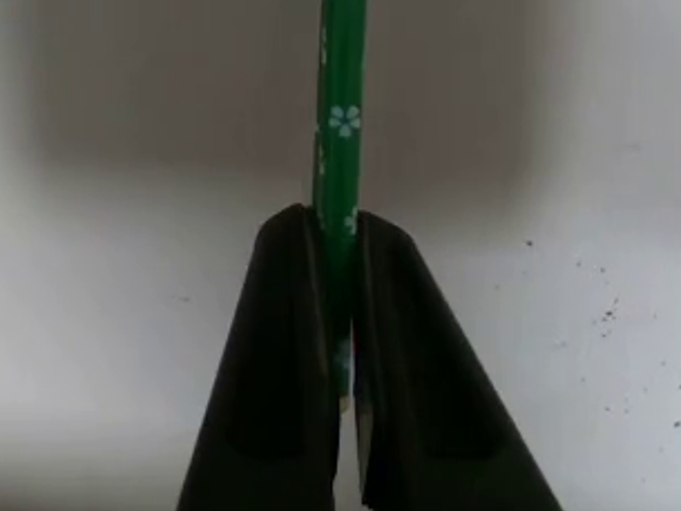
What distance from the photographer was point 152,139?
144 millimetres

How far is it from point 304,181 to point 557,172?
51 mm

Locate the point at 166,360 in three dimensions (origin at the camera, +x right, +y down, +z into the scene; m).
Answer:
(-0.040, 0.024, 0.164)

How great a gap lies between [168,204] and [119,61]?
0.098 feet

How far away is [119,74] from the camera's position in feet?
0.455

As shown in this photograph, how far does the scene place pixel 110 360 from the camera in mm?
164

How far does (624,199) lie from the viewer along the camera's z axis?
15.4 cm

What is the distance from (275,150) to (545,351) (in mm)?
75

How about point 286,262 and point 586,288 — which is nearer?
point 286,262

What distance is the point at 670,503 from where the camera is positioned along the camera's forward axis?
0.183 meters

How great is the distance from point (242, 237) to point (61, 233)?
0.126ft

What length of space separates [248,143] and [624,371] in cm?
9.7

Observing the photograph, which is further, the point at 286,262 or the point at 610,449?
the point at 610,449

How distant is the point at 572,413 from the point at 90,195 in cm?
11.8

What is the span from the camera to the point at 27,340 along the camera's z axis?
0.530 ft

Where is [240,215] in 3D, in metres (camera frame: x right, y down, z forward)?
(-0.021, -0.008, 0.150)

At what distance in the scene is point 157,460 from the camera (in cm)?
17.6

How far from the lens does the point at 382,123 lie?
0.145m

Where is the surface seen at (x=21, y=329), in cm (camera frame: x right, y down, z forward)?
(-7.2, 1.7, 16.0)

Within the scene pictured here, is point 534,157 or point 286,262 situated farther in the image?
point 534,157

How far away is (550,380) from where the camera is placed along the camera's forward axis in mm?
169
